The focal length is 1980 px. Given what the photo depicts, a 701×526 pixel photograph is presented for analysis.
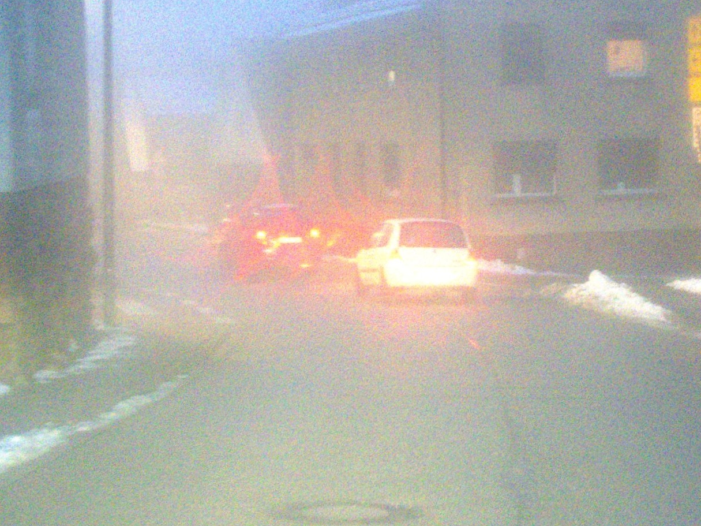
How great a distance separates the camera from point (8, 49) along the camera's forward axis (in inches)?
607

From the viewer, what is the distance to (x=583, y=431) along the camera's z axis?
14.1 metres

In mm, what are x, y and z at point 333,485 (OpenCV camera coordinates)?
(-94, 1246, 11179)

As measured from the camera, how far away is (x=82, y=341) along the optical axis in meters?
20.4

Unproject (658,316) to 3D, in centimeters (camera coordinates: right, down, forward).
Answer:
(436, 76, 2799)

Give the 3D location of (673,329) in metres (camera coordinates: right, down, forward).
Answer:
(4.64, 0.95, 28.36)

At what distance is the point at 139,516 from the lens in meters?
9.78

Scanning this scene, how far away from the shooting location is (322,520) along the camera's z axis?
9836 millimetres

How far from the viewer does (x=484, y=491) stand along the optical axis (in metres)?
11.1

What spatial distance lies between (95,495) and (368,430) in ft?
11.6

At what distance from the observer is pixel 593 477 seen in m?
11.6

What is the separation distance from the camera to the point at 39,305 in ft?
53.3

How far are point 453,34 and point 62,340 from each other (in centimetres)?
3231

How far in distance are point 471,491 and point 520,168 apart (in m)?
39.5

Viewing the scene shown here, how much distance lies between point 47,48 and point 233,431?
5.63 metres

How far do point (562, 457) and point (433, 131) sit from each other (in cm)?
3984

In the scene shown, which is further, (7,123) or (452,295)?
(452,295)

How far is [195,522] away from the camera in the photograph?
31.6ft

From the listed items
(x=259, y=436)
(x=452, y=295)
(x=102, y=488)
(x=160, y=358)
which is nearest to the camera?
(x=102, y=488)

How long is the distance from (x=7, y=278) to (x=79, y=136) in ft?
17.8

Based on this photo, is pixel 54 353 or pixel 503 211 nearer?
pixel 54 353

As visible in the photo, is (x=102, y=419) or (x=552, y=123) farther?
(x=552, y=123)

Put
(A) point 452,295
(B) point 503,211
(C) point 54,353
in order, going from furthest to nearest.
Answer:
(B) point 503,211
(A) point 452,295
(C) point 54,353
